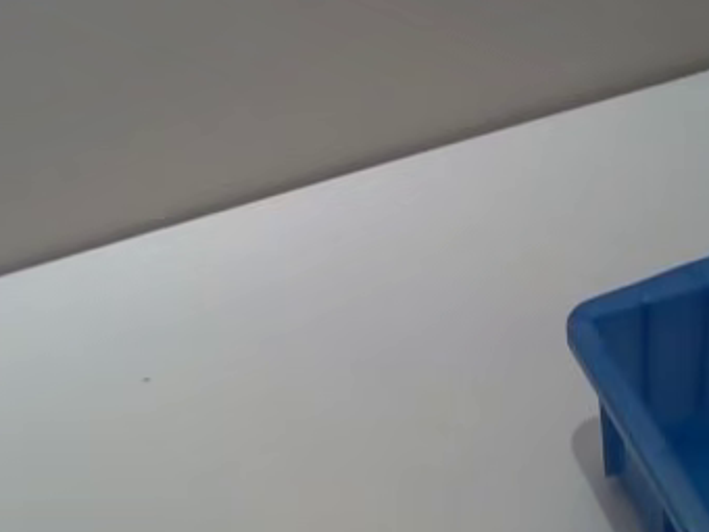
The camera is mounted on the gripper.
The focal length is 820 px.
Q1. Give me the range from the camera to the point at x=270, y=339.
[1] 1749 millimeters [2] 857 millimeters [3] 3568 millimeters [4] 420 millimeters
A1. 4

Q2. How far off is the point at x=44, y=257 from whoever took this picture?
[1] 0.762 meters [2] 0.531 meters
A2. 2

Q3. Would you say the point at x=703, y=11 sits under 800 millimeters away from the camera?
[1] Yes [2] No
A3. 1

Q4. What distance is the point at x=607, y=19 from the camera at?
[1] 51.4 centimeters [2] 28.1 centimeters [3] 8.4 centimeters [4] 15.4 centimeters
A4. 1

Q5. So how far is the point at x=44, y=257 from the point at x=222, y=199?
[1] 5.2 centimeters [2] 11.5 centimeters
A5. 2

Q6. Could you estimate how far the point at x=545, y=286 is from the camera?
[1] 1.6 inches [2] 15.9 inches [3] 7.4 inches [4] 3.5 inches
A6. 2

